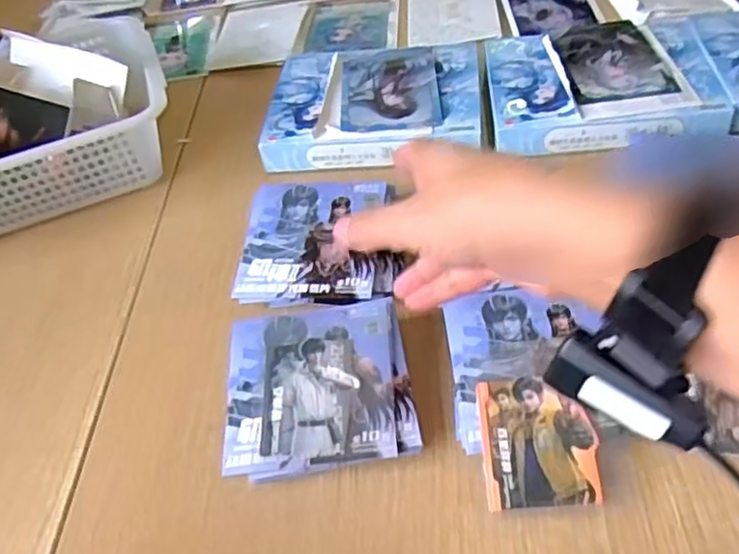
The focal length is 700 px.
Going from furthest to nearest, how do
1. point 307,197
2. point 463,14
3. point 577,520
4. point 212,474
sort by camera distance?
point 463,14, point 307,197, point 212,474, point 577,520

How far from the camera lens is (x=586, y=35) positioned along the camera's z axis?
2.745ft

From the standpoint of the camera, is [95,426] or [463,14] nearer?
[95,426]

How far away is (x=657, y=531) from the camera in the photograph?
0.464 meters

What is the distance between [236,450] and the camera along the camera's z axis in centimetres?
52.6

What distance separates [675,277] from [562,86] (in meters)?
0.552

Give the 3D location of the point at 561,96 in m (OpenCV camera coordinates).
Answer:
(0.208, -0.195, 0.751)

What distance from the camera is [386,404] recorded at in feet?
1.738

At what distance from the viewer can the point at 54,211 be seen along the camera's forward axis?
781mm

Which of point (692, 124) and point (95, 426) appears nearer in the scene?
point (95, 426)

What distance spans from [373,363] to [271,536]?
0.480 feet

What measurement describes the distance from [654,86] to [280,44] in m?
0.506

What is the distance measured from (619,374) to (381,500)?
25.8 centimetres

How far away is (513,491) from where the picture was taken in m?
0.486

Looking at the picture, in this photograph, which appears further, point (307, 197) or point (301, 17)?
point (301, 17)

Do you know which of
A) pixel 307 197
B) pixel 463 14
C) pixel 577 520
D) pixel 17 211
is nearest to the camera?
pixel 577 520

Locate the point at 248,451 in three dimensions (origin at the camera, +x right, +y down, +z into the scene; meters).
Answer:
(-0.090, 0.130, 0.525)

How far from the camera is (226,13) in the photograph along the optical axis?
107.4 centimetres

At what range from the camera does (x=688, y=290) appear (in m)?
0.259

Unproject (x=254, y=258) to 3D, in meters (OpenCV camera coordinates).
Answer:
(-0.107, -0.018, 0.656)

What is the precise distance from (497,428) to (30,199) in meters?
0.550

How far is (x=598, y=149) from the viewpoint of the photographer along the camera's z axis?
737mm
